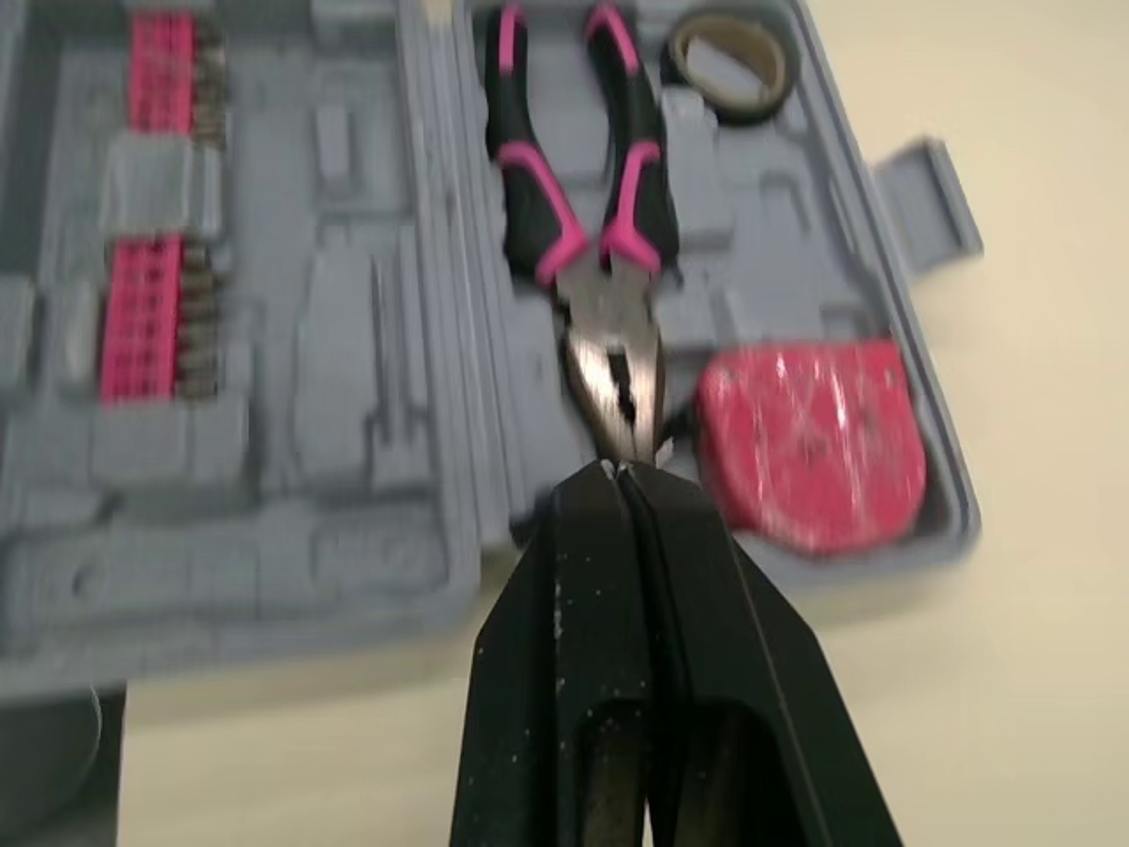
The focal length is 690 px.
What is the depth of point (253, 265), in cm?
19.0
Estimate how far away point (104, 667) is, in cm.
14.0
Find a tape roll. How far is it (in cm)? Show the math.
Location: (754, 36)
Edge pixels: (660, 66), (798, 66)
Span in the image = 798 - 660 = 138 px
Physical span: about 4.6 cm
Depth = focal length * physical span / span in the image = 690 * 4.6 / 138 = 23.0 cm
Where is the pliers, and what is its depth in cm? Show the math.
Location: (613, 344)
Edge pixels: (504, 244), (674, 220)
Span in the image = sqrt((674 - 504)^2 + (244 - 220)^2) = 172 px
Physical span: about 5.0 cm
Depth = focal length * physical span / span in the image = 690 * 5.0 / 172 = 20.1 cm
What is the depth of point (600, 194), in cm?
21.6
